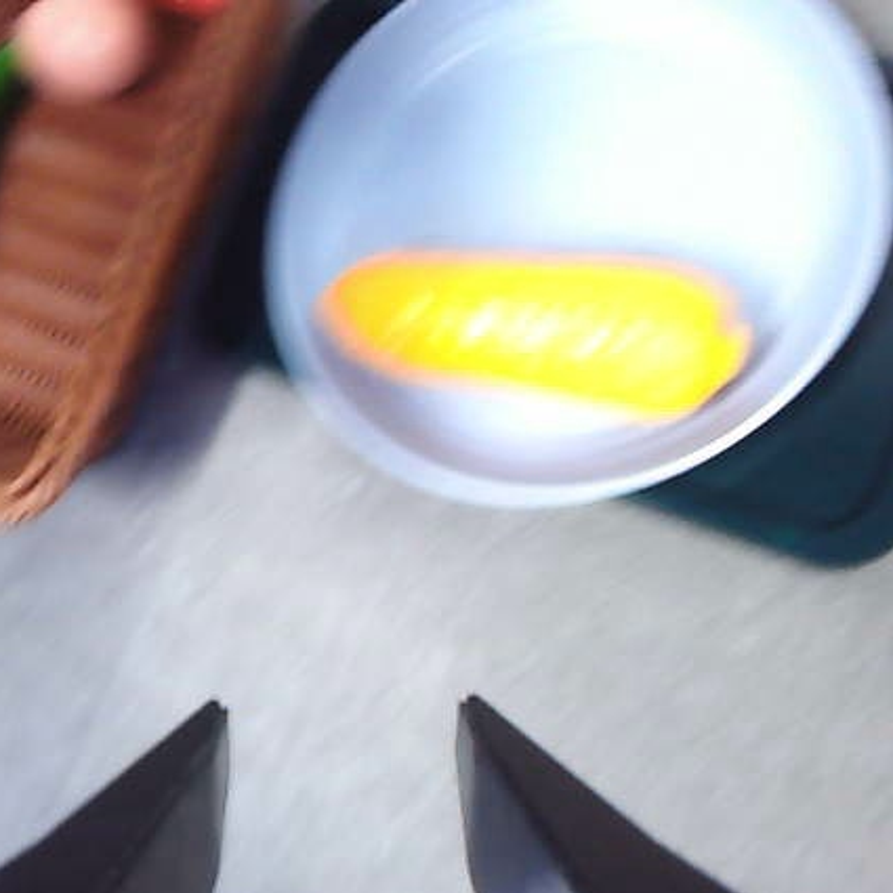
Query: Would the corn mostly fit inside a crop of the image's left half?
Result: no
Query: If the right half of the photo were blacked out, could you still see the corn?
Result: no
